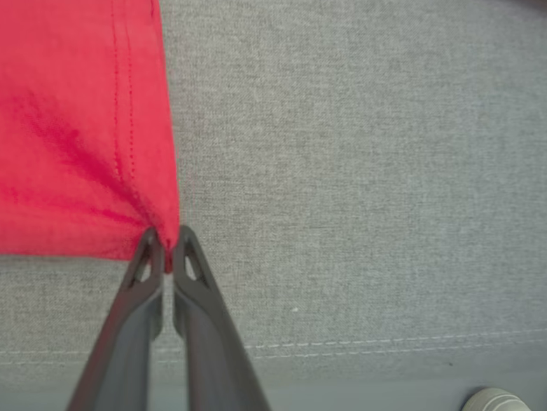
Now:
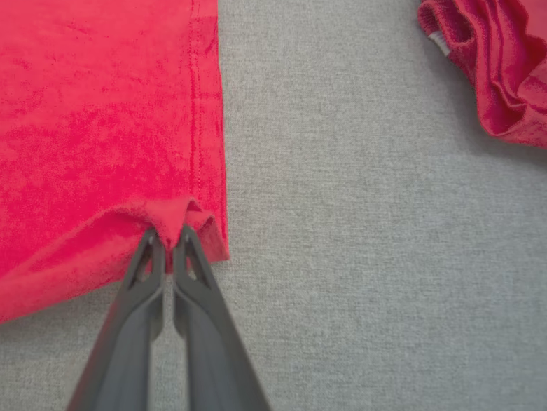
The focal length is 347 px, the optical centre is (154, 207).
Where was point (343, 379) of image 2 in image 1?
[286, 222]
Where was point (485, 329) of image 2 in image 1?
[444, 167]
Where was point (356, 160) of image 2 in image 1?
out of view
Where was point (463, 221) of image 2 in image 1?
[427, 51]
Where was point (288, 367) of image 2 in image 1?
[224, 210]
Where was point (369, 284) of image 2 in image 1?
[319, 118]
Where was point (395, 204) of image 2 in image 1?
[353, 30]
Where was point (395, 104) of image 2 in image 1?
out of view
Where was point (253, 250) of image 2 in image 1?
[187, 82]
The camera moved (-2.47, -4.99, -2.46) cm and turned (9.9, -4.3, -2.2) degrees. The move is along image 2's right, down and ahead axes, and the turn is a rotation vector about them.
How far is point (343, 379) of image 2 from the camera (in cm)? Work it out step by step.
Match in image 1: (286, 222)
Lens distortion: small
With the camera's turn undone = (286, 222) rotated by (-9.9, 4.3, 2.2) degrees = (319, 291)
Shift in y = 291 − 379 = -88 px
Pixels from centre = 291 − 207 = 84 px
Depth = (focal length × move down − pixels from centre × move ahead) ÷ shift = (347 × (-4.99) − 84 × (-2.46)) ÷ (-88) = (-1731.53 − (-206.64)) ÷ (-88) = -1524.89 ÷ (-88) = 17.3 cm
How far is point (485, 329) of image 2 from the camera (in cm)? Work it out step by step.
Match in image 1: (444, 167)
Lens distortion: too large to triangulate
Estimated depth ≈ 17.1 cm
